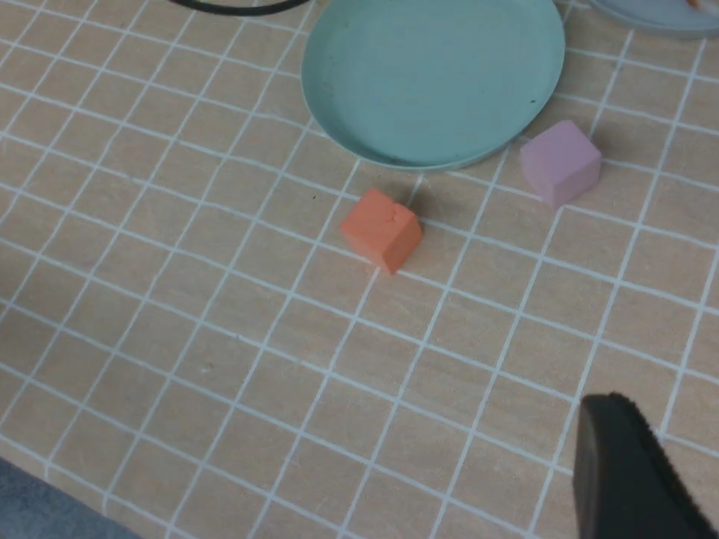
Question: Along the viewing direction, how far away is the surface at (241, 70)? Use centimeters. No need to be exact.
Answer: 55 centimeters

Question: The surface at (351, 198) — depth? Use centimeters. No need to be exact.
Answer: 48 centimeters

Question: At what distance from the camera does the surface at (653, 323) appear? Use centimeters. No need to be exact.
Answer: 39 centimeters

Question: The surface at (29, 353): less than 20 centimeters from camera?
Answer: No

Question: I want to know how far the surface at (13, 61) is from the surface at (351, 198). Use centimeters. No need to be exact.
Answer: 35 centimeters

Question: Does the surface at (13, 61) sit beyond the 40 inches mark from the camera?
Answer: No

